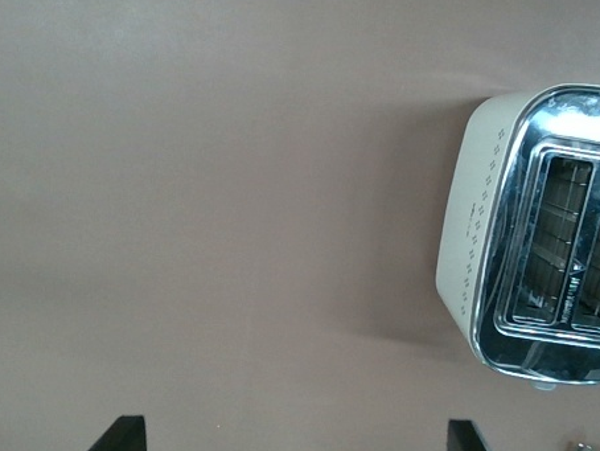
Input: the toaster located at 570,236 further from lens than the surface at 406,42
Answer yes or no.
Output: No
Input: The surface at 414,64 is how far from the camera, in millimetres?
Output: Around 553 mm
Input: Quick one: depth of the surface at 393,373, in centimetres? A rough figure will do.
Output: Around 63 cm
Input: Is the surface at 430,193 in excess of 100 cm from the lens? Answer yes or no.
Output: No
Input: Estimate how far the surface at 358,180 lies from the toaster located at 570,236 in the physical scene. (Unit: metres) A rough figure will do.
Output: Around 0.24 m
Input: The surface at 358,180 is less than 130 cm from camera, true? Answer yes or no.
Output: Yes
